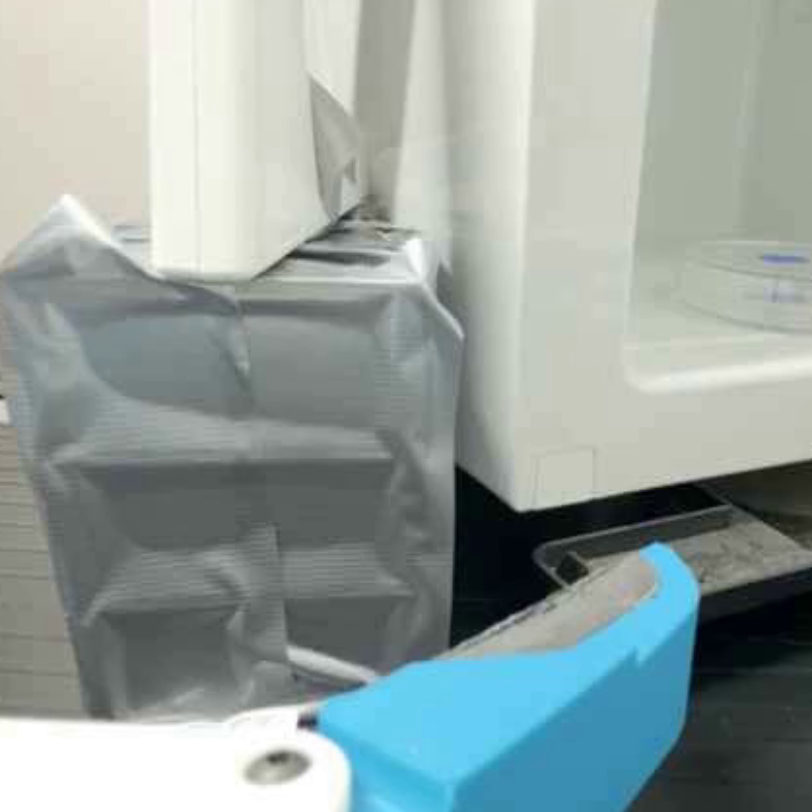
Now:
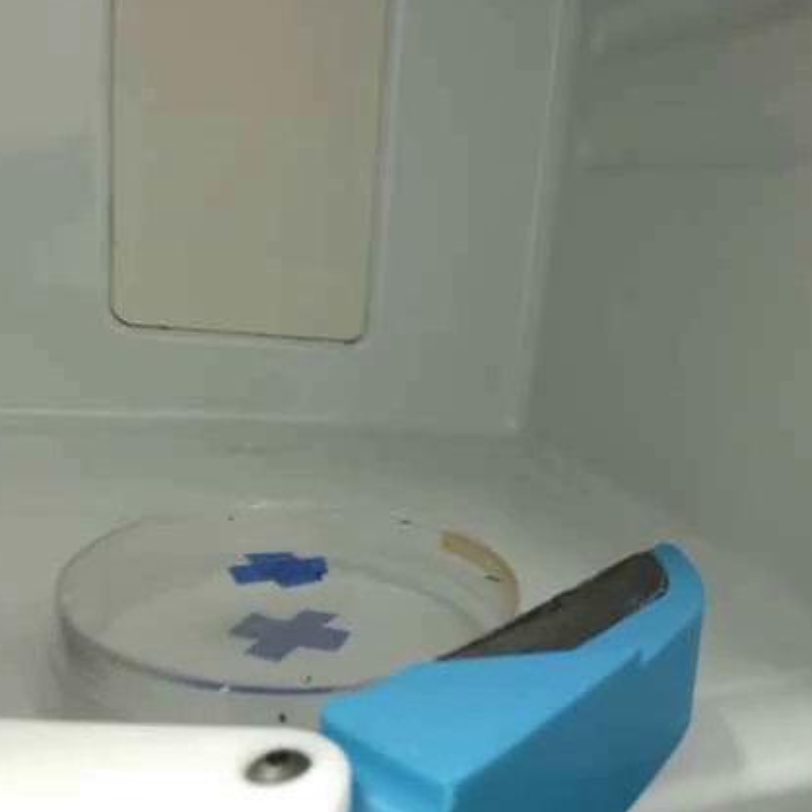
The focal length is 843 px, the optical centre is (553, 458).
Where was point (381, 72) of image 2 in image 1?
out of view
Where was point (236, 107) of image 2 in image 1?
out of view
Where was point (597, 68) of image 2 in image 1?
out of view
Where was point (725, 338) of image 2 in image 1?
out of view
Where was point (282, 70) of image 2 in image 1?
out of view
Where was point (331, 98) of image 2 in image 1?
out of view
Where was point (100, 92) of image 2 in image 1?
out of view
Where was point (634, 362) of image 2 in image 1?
out of view
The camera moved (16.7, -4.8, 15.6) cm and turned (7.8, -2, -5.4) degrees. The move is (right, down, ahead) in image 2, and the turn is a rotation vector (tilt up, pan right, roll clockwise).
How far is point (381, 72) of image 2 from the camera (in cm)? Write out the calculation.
Match in image 1: out of view, so can't triangulate
Depth ~ 35.8 cm
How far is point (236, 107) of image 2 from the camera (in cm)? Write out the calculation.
Match in image 1: out of view, so can't triangulate
Depth ~ 34.1 cm
